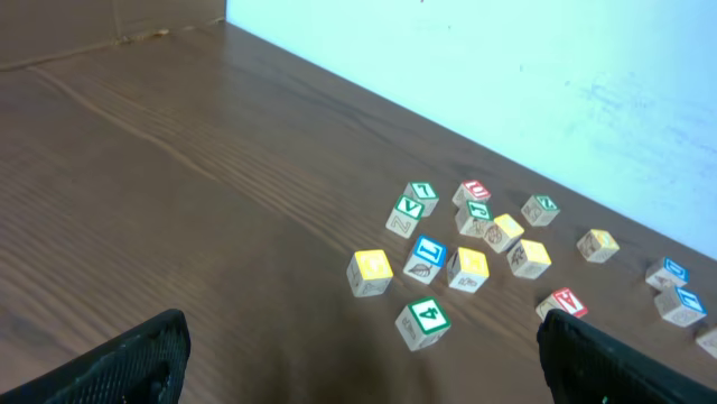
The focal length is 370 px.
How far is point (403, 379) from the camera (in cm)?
29.1
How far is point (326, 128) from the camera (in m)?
0.519
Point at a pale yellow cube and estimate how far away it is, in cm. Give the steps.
Position in the image: (529, 258)
Endpoints: (513, 273), (542, 244)
Size in the image = √((542 − 513)² + (273 − 244)²) = 41 px
True size ≈ 4.6 cm
Distance = focal length × true size ÷ size in the image = 370 × 4.6 ÷ 41 = 41.5 cm
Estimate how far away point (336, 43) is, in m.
0.624
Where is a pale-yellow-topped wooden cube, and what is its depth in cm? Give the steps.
Position in the image: (504, 231)
Endpoints: (490, 245), (514, 220)
Size in the image = √((514 − 490)² + (245 − 220)²) = 35 px
True size ≈ 4.1 cm
Distance = focal length × true size ÷ size in the image = 370 × 4.1 ÷ 35 = 43.3 cm
